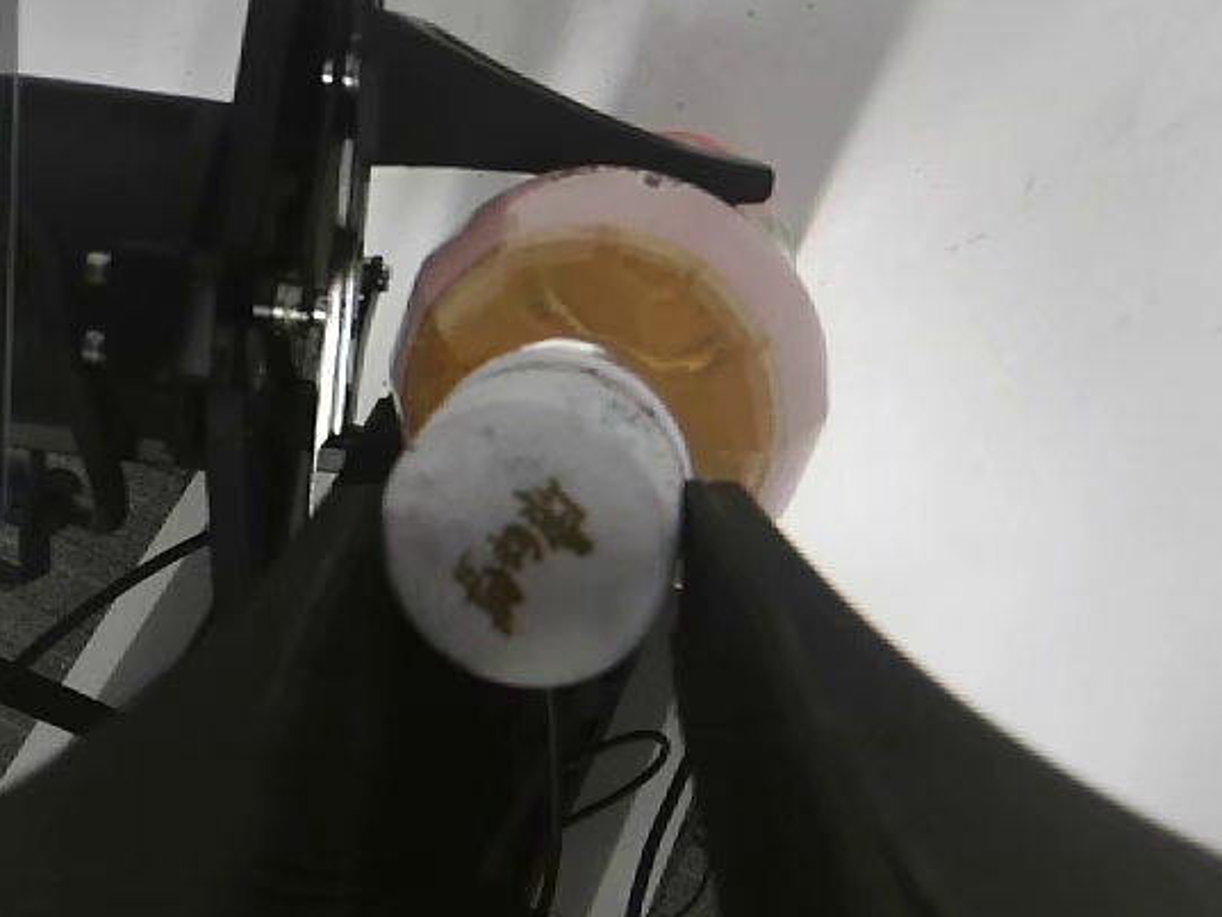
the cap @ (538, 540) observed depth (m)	0.10
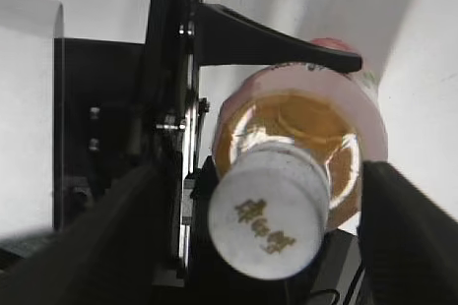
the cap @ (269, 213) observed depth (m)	0.11
